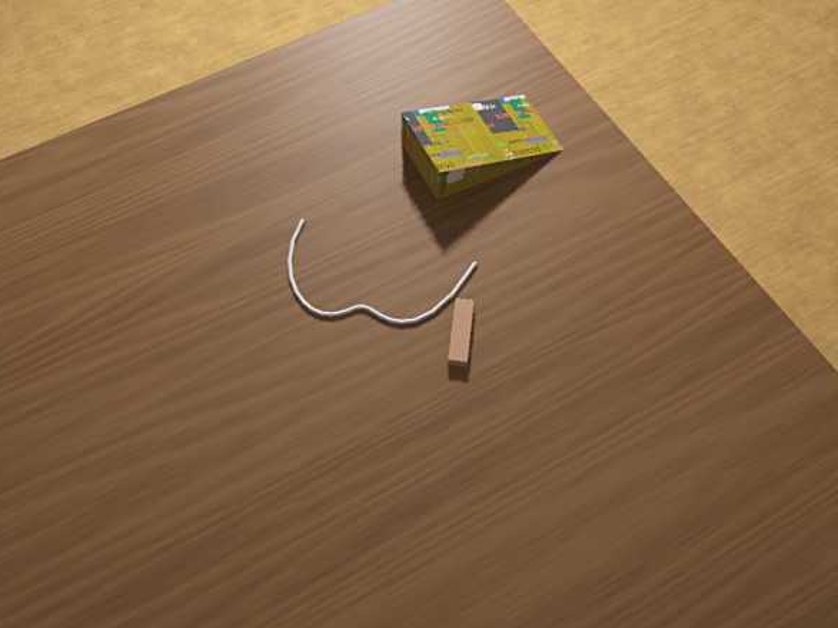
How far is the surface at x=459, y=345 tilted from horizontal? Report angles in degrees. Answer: around 0°
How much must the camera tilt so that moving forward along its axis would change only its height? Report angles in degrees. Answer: around 29°
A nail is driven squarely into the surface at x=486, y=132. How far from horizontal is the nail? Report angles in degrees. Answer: around 73°
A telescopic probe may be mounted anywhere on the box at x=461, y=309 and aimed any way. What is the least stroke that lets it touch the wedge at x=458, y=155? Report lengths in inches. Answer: around 5.7 in
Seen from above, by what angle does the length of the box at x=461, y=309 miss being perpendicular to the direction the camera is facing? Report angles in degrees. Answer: around 83°
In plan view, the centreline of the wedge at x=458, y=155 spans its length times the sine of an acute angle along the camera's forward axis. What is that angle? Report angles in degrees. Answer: around 27°
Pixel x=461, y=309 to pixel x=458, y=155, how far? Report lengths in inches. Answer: around 7.7 in
